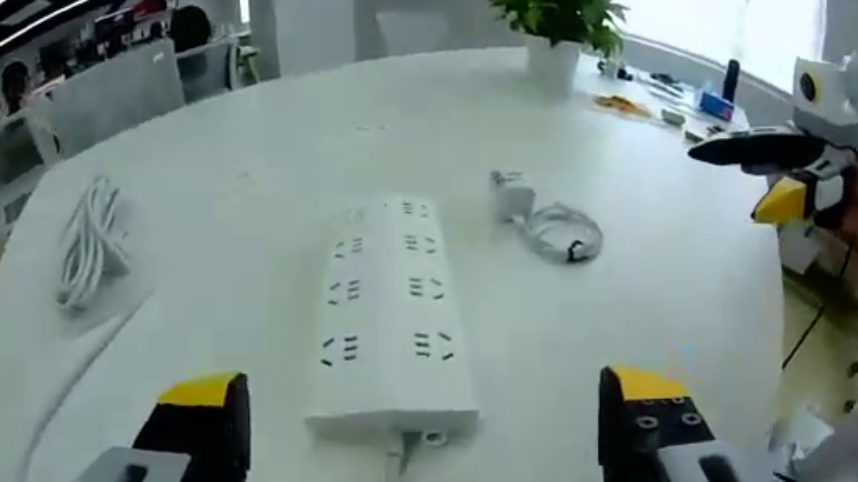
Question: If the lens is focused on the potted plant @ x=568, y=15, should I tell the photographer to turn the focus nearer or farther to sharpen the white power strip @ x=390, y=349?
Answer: Nearer

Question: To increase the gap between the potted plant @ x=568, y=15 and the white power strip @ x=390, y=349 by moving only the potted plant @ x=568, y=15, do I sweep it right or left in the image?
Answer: Right

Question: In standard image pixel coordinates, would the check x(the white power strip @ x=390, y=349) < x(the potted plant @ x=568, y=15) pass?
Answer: Yes

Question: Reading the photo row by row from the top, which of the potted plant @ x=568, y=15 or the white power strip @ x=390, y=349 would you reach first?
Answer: The potted plant

